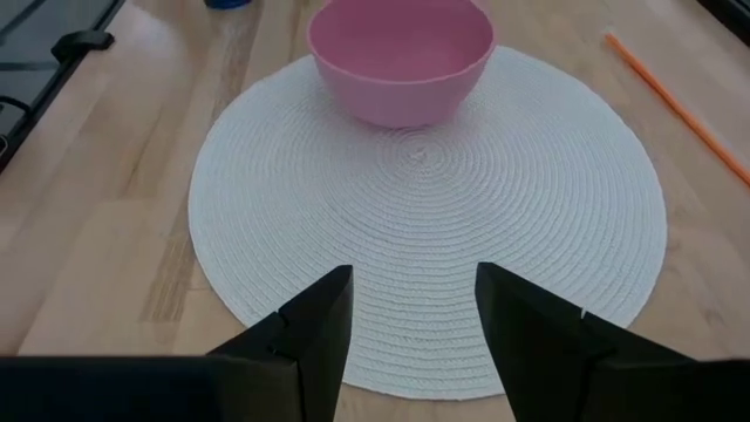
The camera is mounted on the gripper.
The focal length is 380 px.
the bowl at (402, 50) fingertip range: 310 millimeters
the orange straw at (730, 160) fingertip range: 346 millimeters
